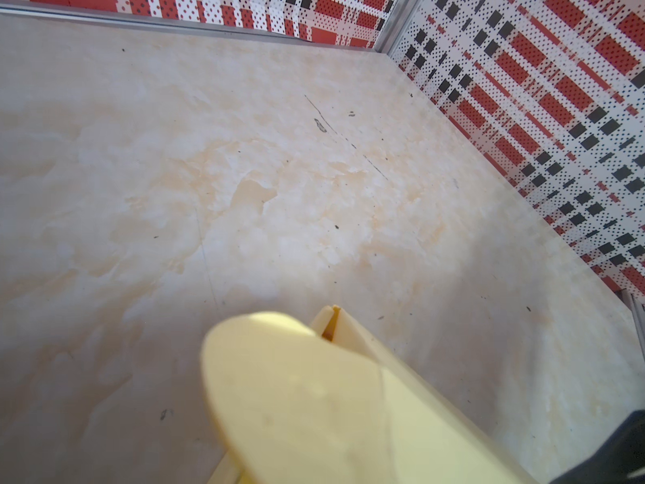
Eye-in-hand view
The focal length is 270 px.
What distance separates point 58,120 from the camera in cm?

~19.3 centimetres

What distance separates point 301,461 from the camera in cm?

~6.4 centimetres

What distance separates point 505,143 from the camera in cm?

~56.6 centimetres

What distance separates point 262,224 from the camera in cm?

~21.9 centimetres

What distance separates point 570,17 from the camera in cm?

~43.7 centimetres

